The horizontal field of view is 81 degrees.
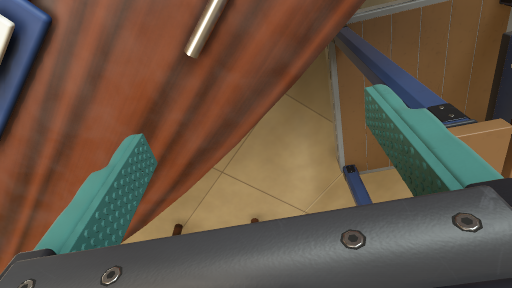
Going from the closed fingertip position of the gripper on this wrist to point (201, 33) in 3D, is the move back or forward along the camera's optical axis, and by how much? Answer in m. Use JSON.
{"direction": "forward", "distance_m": 0.140}

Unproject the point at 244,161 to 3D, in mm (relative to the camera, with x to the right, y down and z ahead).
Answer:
(-53, 80, 1374)

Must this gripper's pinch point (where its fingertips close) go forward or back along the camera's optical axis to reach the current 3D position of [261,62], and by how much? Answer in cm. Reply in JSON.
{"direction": "forward", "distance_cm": 17.1}

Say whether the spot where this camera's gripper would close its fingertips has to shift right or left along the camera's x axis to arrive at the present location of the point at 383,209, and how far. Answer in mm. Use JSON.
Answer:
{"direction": "right", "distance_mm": 28}

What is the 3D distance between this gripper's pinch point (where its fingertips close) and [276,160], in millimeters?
1226

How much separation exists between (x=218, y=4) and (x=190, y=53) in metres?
0.055

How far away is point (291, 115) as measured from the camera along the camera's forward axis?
1.250m

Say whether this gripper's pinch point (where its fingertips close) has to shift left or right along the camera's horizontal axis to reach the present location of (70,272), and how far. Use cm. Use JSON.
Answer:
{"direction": "left", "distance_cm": 4.0}

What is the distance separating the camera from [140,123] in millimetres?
363

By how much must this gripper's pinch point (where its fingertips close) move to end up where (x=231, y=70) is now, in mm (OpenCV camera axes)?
(-26, -72, 176)

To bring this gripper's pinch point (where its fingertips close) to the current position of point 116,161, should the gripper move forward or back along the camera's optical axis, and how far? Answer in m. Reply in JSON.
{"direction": "back", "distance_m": 0.019}

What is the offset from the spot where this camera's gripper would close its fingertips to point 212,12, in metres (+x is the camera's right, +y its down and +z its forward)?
(-0.040, -0.116, 0.130)

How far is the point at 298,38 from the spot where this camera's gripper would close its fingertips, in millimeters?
196

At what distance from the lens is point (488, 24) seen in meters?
0.910

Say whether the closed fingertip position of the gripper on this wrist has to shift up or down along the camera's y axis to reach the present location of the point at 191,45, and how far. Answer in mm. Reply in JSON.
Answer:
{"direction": "up", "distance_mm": 90}

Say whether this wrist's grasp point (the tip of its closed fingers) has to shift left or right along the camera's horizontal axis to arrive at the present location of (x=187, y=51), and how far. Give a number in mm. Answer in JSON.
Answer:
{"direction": "left", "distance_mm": 68}

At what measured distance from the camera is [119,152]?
13.9 cm

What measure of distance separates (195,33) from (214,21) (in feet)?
0.073

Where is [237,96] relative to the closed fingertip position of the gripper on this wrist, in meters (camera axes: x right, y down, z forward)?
(-0.020, -0.047, 0.192)

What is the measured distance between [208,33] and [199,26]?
0.034 ft
